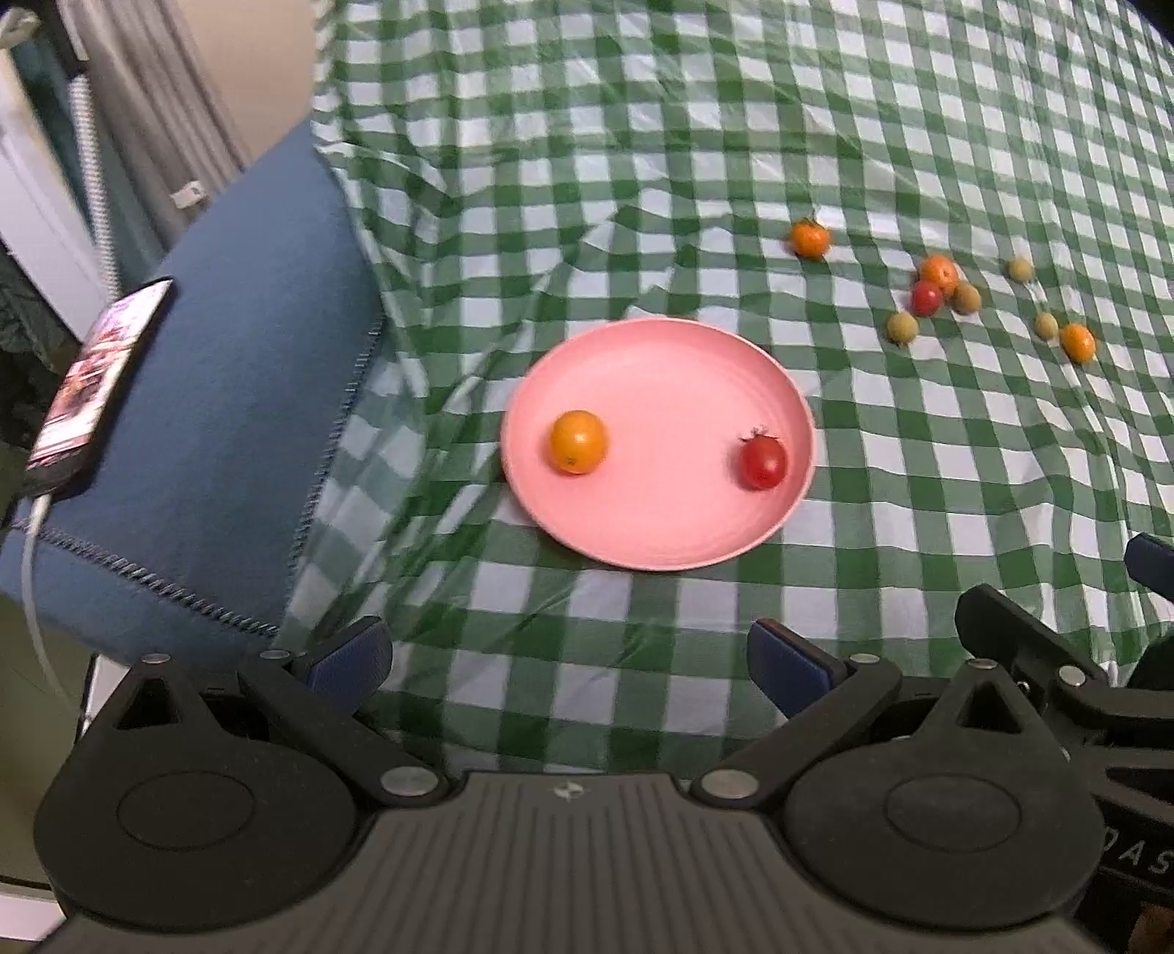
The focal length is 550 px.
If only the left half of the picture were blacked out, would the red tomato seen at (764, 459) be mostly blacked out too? no
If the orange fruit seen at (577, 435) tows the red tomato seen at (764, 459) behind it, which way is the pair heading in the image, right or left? left
